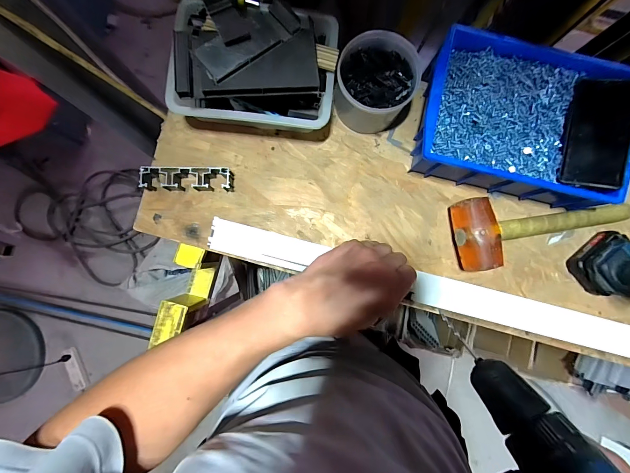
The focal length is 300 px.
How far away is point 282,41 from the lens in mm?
402

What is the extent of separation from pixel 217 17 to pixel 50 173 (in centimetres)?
147.4

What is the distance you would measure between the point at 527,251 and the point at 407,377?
1.007 ft

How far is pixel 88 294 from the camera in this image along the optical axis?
1.375m

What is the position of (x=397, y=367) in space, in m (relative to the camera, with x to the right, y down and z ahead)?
(0.106, 0.169, 0.382)

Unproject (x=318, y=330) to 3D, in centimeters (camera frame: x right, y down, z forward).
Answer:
(0.3, 8.6, 27.1)

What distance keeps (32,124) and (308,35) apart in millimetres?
926

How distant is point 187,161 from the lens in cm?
48.7

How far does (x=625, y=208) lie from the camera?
0.466 meters

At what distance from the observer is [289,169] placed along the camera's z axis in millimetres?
492

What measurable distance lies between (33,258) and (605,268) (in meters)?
1.917

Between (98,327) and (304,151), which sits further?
(98,327)

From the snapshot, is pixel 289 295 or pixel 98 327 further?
pixel 98 327

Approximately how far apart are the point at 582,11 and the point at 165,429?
0.860m

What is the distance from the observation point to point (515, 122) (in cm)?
44.6

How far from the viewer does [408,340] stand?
86.5 cm

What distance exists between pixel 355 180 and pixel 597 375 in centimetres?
100.4

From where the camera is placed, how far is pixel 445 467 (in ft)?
0.881

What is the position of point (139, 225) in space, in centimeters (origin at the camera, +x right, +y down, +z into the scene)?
(-27.9, -1.7, 47.0)

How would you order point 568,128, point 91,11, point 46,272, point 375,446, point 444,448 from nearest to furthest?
point 375,446
point 444,448
point 568,128
point 91,11
point 46,272

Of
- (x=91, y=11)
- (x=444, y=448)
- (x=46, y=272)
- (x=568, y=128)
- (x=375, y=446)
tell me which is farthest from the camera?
(x=46, y=272)

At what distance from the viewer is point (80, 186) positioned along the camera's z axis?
136.7 centimetres

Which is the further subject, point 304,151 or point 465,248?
point 304,151
